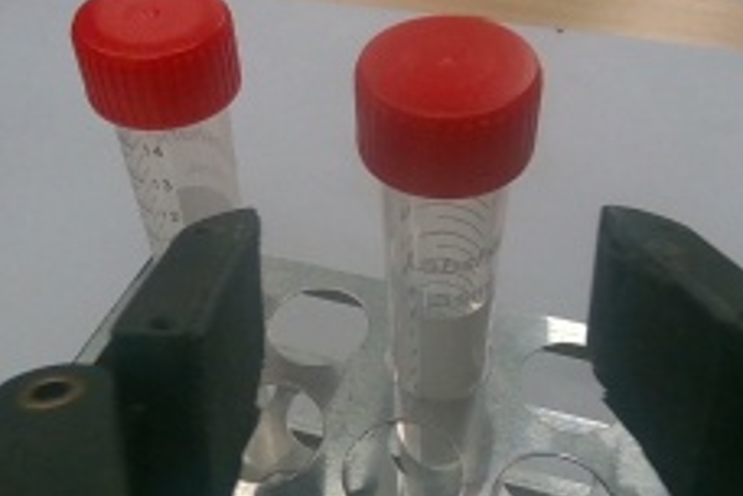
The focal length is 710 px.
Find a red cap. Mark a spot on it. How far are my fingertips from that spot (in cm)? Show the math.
Where the fingertips would meet: pixel (433, 311), depth ≈ 11.2 cm
Red cap: pixel (154, 24), depth ≈ 9.1 cm
Forward = object depth - fingertip depth = 9.1 - 11.2 = -2.1 cm
Right of the fingertips ≈ -3.8 cm
Down from the fingertips ≈ -3.8 cm
Straight-line distance = sqrt(forward^2 + right^2 + down^2) = sqrt((-2.1)^2 + (-3.8)^2 + (-3.8)^2) = 5.8 cm
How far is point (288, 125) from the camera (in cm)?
30.0
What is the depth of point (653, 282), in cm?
8.4
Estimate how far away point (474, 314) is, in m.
0.10
